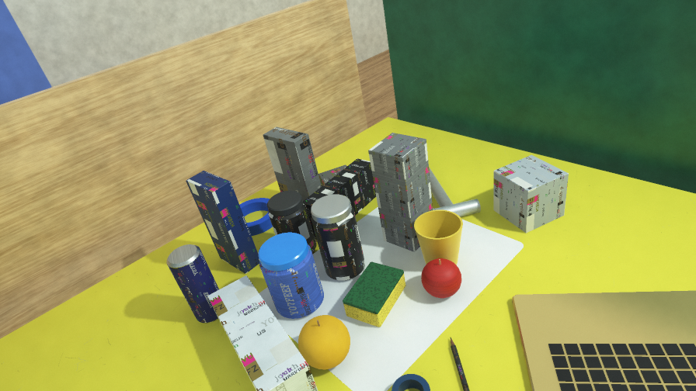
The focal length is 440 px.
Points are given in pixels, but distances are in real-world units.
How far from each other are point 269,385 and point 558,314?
1.321 ft

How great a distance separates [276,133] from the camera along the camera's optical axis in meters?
0.91

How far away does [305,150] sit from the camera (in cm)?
88.8

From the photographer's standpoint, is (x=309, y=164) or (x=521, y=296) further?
(x=309, y=164)

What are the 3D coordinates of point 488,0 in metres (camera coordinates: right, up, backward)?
(0.305, 0.423, -0.955)

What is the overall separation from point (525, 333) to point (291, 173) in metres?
0.54

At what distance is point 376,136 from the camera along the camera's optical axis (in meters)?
1.21

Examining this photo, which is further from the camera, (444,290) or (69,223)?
(69,223)

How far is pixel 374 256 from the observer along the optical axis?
804 millimetres

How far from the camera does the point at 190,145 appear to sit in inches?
41.22

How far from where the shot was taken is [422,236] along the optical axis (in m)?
0.70

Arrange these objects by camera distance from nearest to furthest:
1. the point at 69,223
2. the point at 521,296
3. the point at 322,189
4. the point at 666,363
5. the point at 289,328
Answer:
the point at 666,363
the point at 521,296
the point at 289,328
the point at 322,189
the point at 69,223

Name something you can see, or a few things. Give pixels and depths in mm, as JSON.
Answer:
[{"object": "jar", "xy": [290, 216], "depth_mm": 778}, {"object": "box", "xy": [530, 192], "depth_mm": 738}]

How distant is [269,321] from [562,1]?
79.2 cm

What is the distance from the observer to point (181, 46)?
96.5 centimetres

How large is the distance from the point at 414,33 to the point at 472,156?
1.211 feet

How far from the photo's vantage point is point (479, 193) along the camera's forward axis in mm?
908

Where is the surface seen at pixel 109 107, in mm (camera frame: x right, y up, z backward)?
(-489, 181, -907)
